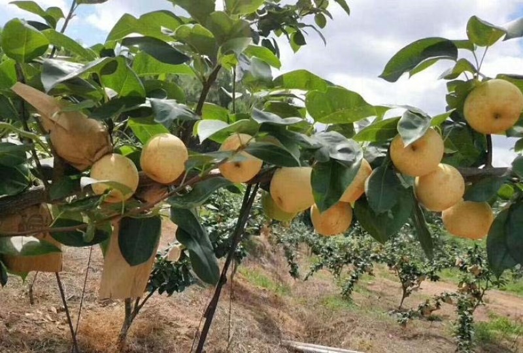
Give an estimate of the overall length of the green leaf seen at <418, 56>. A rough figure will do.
approx. 13 cm
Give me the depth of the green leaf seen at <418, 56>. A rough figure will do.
approx. 118 cm
